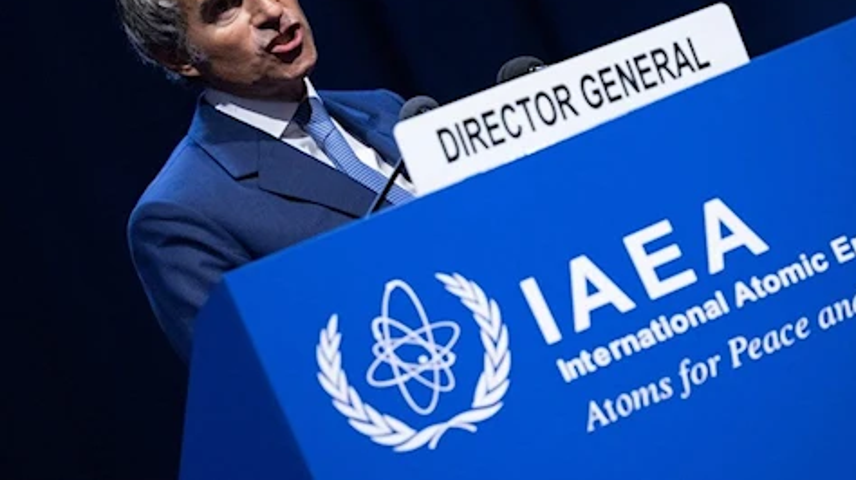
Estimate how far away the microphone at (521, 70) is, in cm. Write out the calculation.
Edge pixels: (495, 81), (545, 62)
Actual size across the line of sight ~ 7.5 cm
Size in pixels = sqrt((545 - 495)**2 + (81 - 62)**2) = 53 px
Focal length ~ 3630 px
Distance = focal length * actual size / size in pixels = 3630 * 7.5 / 53 = 513.7 cm
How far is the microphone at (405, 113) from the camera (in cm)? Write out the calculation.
Edge pixels: (425, 95), (370, 215)
Actual size across the line of sight ~ 19.7 cm
Size in pixels = sqrt((425 - 370)**2 + (215 - 95)**2) = 132 px
Distance = focal length * actual size / size in pixels = 3630 * 19.7 / 132 = 541.8 cm
